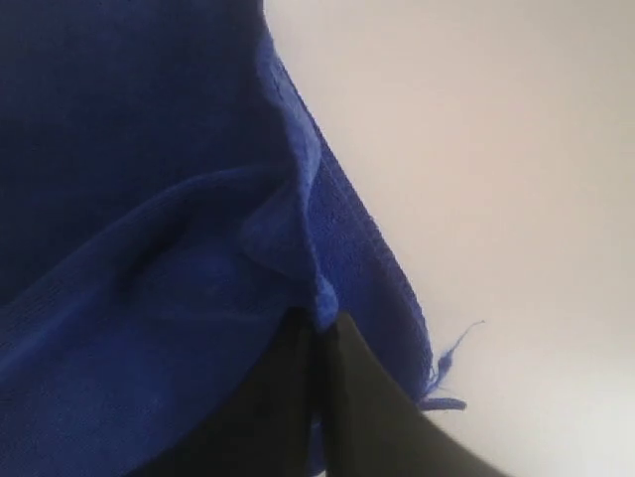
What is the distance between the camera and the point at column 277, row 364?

0.089 m

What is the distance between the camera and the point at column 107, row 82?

0.201 m

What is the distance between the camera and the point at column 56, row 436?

0.164 m

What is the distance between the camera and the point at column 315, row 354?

0.104 m

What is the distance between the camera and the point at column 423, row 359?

0.206 m

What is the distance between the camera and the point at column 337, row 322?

0.108 m

